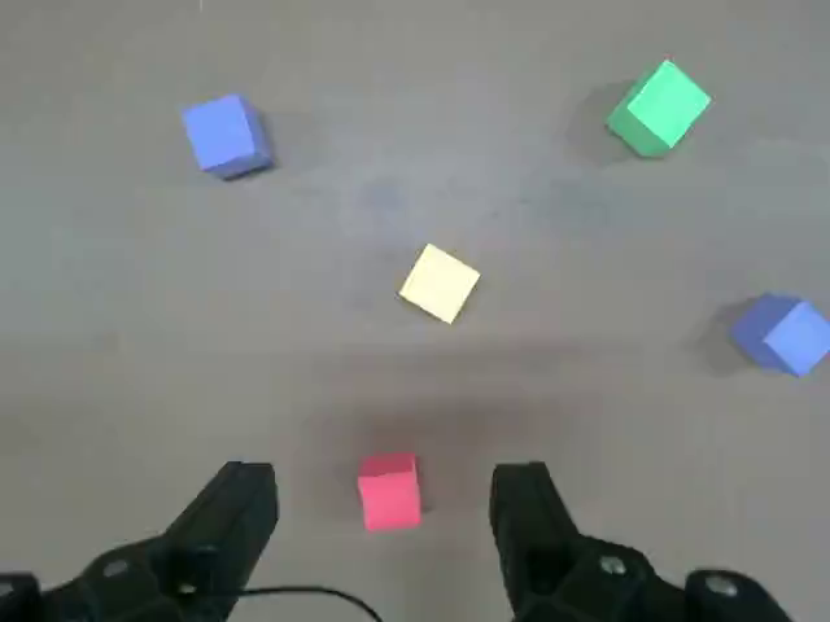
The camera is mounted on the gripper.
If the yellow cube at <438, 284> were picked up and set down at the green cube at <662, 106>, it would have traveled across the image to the right.
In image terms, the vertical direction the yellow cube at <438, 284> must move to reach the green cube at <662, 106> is up.
